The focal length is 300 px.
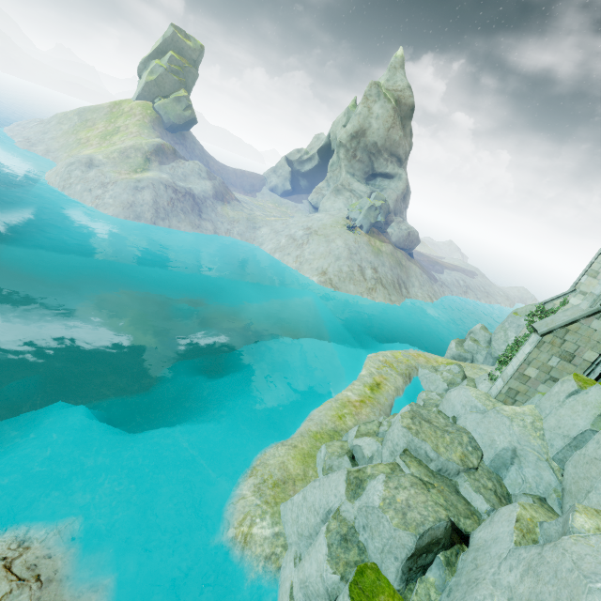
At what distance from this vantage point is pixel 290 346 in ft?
81.0

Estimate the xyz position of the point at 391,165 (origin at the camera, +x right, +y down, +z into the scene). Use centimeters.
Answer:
(1534, -2281, 5088)

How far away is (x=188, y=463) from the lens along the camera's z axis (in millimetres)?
12406

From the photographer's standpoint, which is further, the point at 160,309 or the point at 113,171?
the point at 113,171

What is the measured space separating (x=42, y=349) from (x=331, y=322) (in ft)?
84.9

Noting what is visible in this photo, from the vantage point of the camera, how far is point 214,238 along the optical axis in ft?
131

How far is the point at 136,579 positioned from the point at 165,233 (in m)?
33.3

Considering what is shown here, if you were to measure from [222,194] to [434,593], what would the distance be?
156 ft

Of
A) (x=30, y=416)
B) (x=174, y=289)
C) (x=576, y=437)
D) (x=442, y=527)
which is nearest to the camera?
(x=442, y=527)

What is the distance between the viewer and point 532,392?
13.0 meters

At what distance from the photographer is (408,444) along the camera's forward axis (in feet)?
35.8

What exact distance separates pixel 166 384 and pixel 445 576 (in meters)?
17.3

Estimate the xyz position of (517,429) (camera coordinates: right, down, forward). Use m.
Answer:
(7.86, 4.67, 10.87)

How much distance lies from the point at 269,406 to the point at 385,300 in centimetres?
2604

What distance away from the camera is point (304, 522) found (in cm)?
1006

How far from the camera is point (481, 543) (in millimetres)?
8008

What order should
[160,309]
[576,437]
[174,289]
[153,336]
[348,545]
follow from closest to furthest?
[348,545] < [576,437] < [153,336] < [160,309] < [174,289]

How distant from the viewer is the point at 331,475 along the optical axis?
31.6 feet

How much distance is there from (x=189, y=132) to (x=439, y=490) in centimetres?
6837

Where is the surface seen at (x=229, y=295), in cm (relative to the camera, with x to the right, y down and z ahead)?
(-774, -56, 3281)

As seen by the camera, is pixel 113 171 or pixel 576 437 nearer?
pixel 576 437

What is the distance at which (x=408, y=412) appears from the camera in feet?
39.0

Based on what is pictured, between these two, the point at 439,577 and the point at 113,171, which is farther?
the point at 113,171
